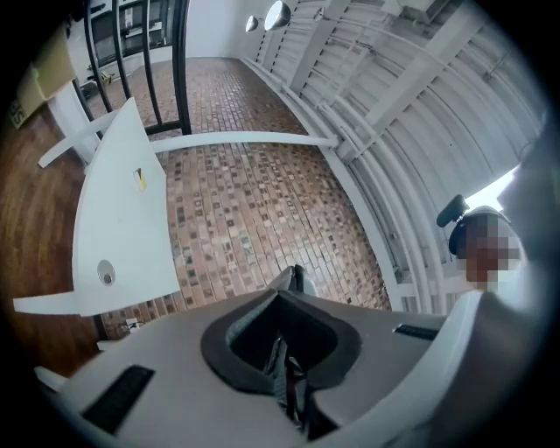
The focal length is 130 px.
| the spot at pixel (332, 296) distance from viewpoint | 1042 mm |
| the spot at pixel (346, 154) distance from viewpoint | 1803 mm |
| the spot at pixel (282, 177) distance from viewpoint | 1336 mm |
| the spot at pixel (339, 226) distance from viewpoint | 1348 mm |
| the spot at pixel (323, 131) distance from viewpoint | 1779 mm |
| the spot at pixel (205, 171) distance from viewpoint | 1083 mm |
